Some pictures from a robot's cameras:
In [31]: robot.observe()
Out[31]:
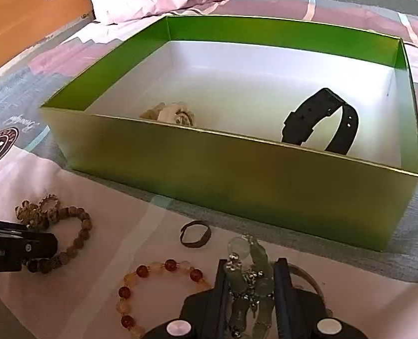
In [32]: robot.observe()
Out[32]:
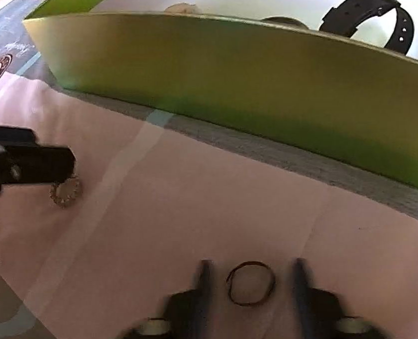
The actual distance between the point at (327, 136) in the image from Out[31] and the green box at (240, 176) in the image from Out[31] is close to 12.0 centimeters.
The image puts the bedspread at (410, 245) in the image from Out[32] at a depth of 11.6 centimeters.
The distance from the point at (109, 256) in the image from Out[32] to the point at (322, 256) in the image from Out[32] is 10.2 centimeters.
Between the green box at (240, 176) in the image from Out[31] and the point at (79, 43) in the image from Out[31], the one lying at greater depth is the point at (79, 43) in the image from Out[31].
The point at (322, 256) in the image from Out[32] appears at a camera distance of 12.4 centimeters.
